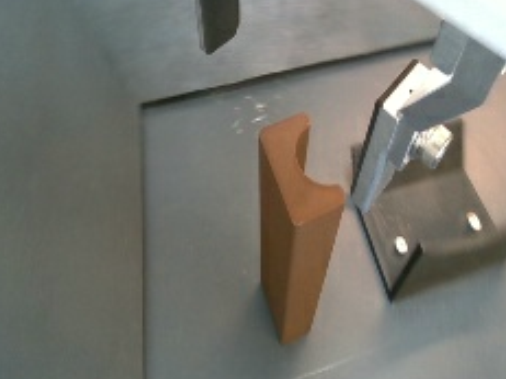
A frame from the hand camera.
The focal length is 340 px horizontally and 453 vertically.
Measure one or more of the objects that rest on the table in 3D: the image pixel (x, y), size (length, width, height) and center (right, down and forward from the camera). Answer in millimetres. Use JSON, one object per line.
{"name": "brown wooden block", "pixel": [299, 215], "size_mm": [49, 30, 151], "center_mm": [24, 32, 234]}

